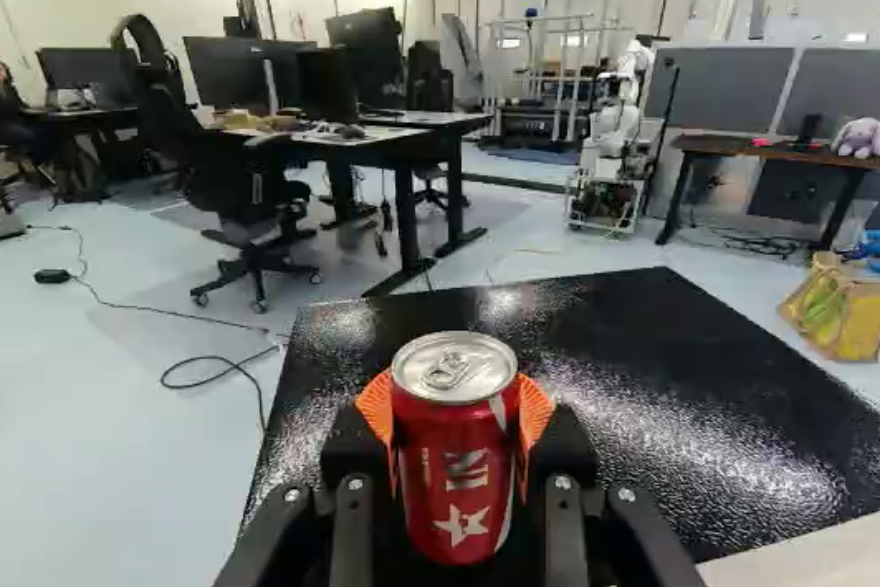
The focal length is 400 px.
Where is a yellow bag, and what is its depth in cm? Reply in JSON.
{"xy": [842, 310], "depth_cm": 162.7}
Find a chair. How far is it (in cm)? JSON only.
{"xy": [234, 182], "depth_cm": 167.1}
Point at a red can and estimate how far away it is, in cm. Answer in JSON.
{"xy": [455, 482], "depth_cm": 17.1}
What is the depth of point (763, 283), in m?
2.306
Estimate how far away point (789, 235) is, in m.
2.777
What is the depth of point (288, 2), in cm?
512.8
